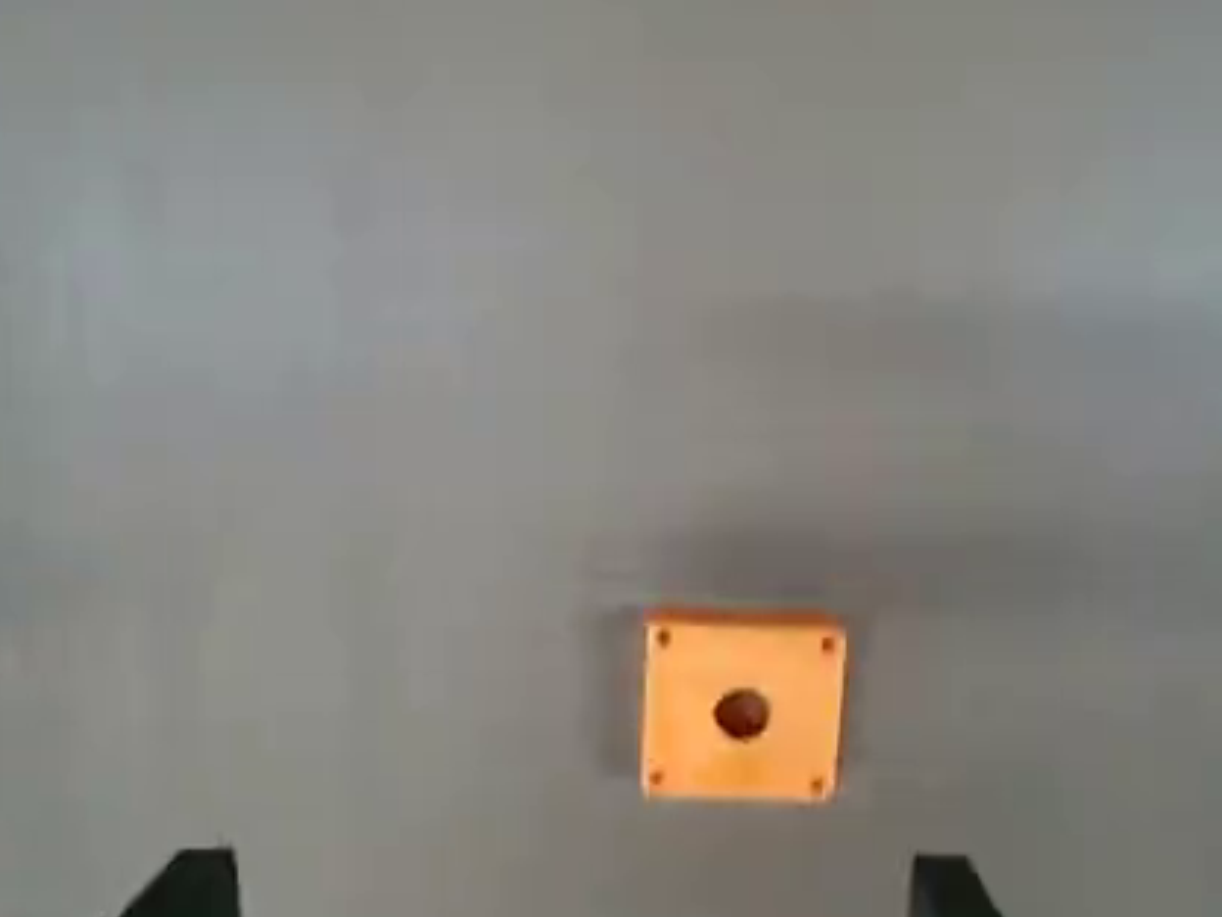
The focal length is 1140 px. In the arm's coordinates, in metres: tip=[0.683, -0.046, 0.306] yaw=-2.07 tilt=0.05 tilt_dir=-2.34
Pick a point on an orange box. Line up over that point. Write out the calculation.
Orange box: at (744, 692)
Going straight down, the gripper lands at: (601, 518)
Error right in the picture ≈ 0.056 m
Error up in the picture ≈ -0.067 m
Picture right, in the arm's axes = (cos(yaw), sin(yaw)) = (cos(-2.07), sin(-2.07)) = (-0.479, -0.878)
Picture up, in the arm's axes = (-sin(yaw), cos(yaw)) = (0.878, -0.479)
Move = error right × picture right + error up × picture up = 0.056 × (-0.479, -0.878) + (-0.067) × (0.878, -0.479) = (-0.086, -0.017) m
New position = tip + move = (0.683, -0.046) + (-0.086, -0.017) = (0.597, -0.063) m
Length of the move = √((-0.086)² + (-0.017)²) = 0.088 m
Already lined up (within 0.02 m)? 0.088 ≥ 0.02, so no
